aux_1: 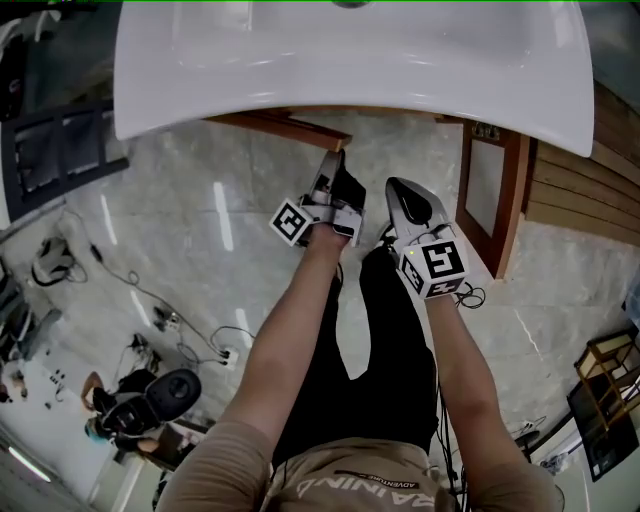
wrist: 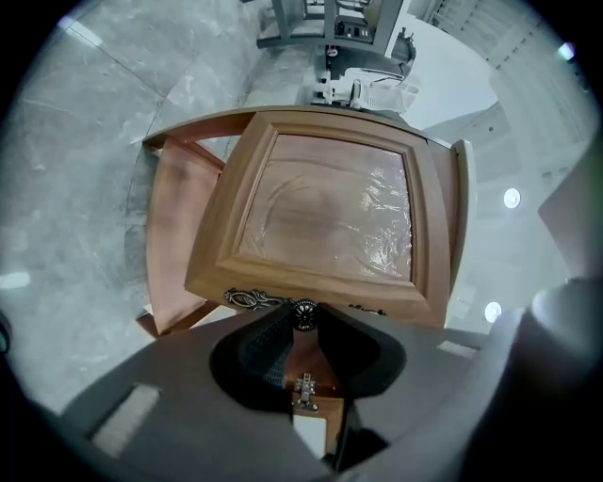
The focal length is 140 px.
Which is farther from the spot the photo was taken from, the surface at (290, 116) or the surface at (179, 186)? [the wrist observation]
surface at (179, 186)
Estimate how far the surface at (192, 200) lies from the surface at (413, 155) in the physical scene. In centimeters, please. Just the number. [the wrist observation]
54.4
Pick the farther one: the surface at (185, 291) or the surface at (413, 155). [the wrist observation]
surface at (185, 291)
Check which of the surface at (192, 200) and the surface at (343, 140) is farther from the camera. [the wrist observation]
surface at (192, 200)
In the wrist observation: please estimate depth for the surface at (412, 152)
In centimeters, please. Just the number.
15.6
